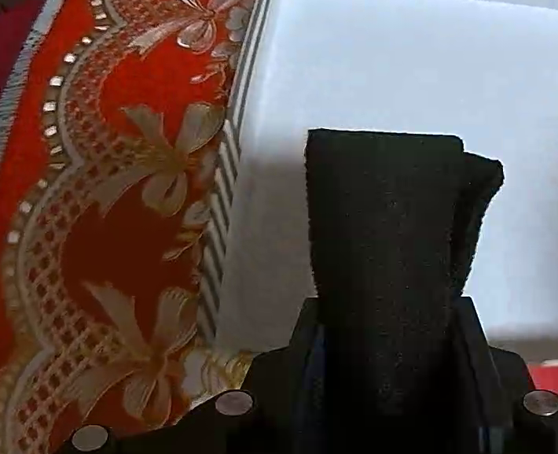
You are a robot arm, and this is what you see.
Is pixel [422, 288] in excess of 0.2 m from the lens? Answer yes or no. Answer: no
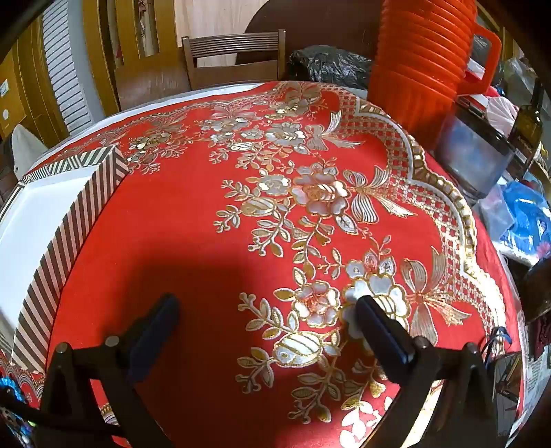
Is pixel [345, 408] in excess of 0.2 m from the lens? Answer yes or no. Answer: no
